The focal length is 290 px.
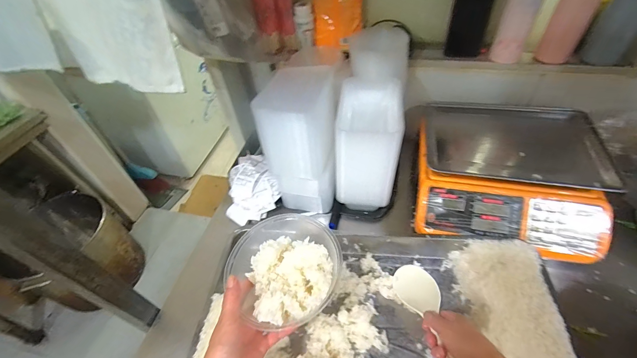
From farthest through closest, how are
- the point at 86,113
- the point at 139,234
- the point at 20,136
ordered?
the point at 139,234, the point at 86,113, the point at 20,136

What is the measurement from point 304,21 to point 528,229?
0.658 m

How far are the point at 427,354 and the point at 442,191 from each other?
0.986 ft

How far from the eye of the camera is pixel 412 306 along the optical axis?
20.02 inches

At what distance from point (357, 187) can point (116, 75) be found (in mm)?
695

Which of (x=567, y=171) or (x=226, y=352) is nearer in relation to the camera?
(x=226, y=352)

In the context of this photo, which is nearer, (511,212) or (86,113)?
(511,212)

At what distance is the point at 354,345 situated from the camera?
0.490 meters

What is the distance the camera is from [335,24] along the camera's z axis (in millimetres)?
674

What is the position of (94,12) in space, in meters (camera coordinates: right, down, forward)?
(-0.506, -0.377, 0.665)

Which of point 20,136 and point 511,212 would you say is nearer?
point 511,212

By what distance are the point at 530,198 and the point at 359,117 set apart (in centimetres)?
36.7

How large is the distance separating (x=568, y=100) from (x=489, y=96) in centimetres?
15.7

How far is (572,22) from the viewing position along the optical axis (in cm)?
58.0

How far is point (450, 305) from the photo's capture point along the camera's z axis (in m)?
0.541

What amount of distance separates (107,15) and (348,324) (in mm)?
816

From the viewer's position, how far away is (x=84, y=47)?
781mm

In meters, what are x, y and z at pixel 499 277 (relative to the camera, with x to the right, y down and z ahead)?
(0.318, 0.174, 0.518)

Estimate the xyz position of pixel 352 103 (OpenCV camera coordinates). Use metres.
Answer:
(0.072, -0.158, 0.616)

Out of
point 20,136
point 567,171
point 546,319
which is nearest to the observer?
point 546,319

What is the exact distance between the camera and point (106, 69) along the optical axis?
785mm

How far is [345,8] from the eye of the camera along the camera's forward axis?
65.1 centimetres

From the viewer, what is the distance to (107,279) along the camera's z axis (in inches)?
17.94
